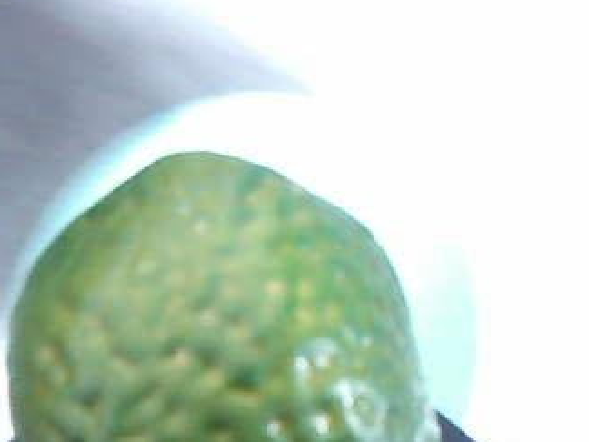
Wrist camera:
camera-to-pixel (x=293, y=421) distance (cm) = 7.7
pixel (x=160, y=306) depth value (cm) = 7.8
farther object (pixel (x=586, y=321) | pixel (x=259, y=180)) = pixel (x=586, y=321)
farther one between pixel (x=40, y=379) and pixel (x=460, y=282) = pixel (x=460, y=282)
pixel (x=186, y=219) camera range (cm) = 8.4
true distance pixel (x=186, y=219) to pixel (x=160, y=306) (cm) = 1.0
